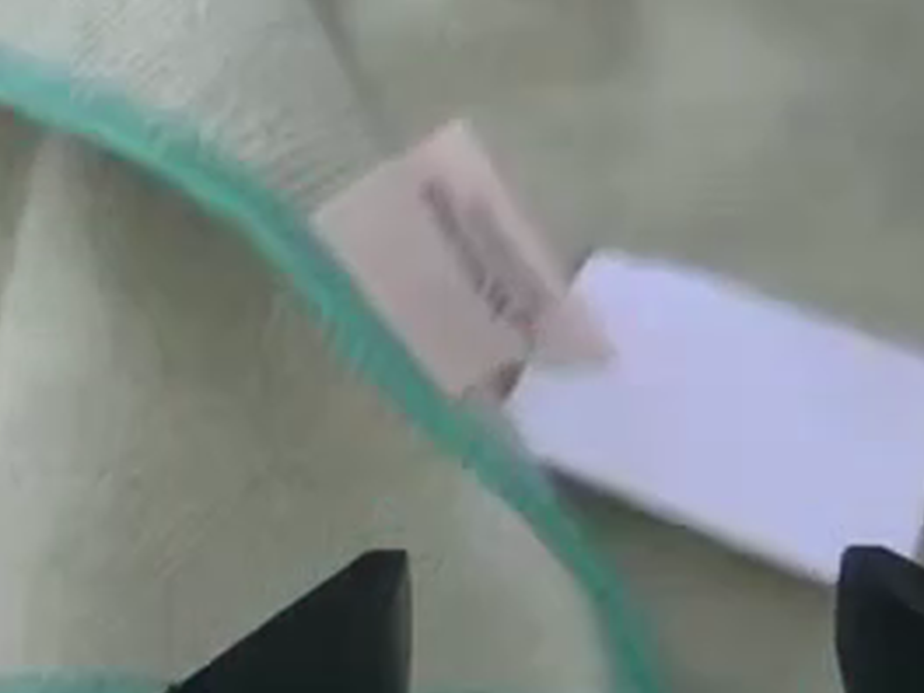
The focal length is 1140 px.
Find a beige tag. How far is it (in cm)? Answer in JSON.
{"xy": [467, 260], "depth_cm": 15.2}
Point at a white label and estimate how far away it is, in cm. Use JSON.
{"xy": [750, 418], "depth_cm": 14.5}
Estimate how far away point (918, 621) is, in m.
0.089
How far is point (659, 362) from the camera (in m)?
0.149
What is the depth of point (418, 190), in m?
0.153
